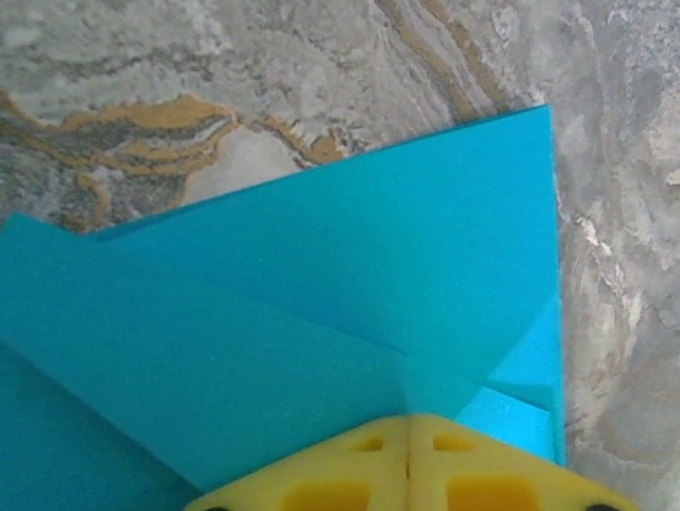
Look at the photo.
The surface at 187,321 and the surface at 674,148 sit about 4.9in from each other.
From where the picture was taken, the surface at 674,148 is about 5.2in away.
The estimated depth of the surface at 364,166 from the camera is 3.1in.
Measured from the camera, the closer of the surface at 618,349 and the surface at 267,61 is the surface at 267,61.
